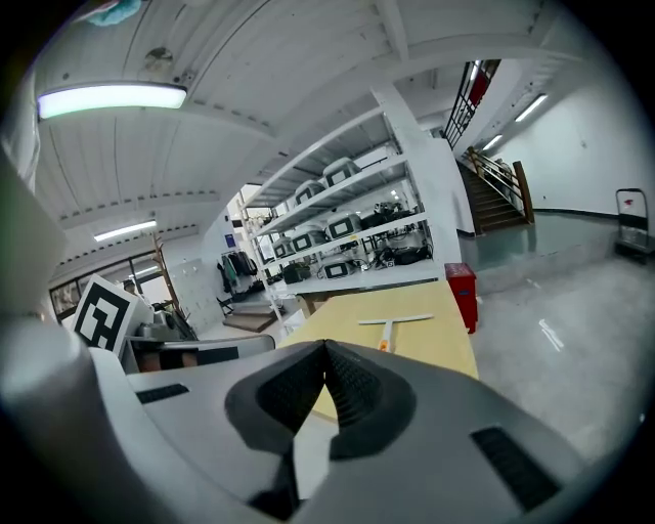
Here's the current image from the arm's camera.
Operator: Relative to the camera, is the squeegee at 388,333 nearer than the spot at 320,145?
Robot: yes
